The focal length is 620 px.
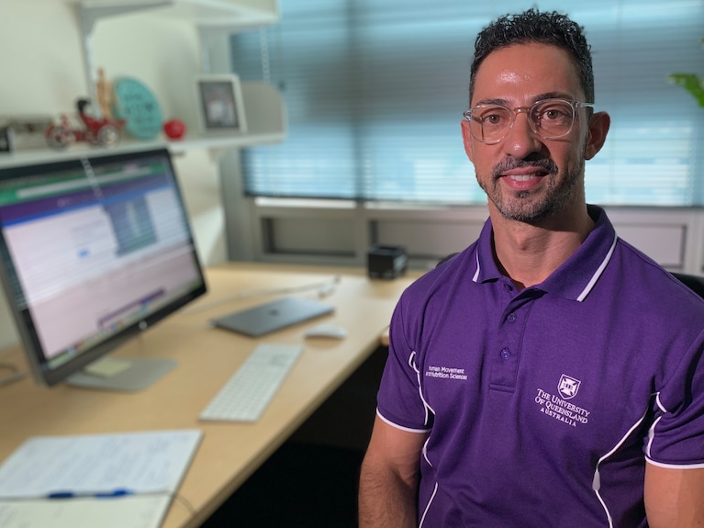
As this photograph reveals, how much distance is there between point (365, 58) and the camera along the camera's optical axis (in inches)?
92.9

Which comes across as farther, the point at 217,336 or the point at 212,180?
the point at 212,180

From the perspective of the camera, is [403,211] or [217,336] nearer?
[217,336]

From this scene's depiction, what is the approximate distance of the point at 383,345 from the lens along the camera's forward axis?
175 cm

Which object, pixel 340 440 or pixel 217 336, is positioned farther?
pixel 340 440

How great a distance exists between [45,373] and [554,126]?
1.05m

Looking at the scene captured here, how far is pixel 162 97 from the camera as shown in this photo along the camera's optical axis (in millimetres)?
2279

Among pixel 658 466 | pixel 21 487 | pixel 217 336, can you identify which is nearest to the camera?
pixel 658 466

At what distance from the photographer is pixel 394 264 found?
2224 millimetres

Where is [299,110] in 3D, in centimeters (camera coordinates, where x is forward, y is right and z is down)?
(249, -21, -62)

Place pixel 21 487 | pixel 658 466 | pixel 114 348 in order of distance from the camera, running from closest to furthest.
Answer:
pixel 658 466 < pixel 21 487 < pixel 114 348

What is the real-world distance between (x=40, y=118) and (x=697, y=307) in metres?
1.60

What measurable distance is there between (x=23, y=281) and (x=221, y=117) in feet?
4.05

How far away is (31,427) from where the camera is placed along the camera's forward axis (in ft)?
4.17

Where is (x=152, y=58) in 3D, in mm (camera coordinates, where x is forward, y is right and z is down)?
(2219, -713, -736)

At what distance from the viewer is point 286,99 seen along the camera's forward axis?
8.20 ft

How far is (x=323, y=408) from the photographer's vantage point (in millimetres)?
2562

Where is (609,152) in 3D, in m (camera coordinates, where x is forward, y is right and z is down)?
(2.15, 0.91, -0.39)

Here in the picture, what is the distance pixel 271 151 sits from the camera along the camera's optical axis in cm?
259

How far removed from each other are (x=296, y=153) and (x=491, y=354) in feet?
5.79

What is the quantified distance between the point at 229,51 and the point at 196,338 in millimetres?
1359

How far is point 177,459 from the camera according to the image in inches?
43.5

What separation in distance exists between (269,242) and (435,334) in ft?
6.01
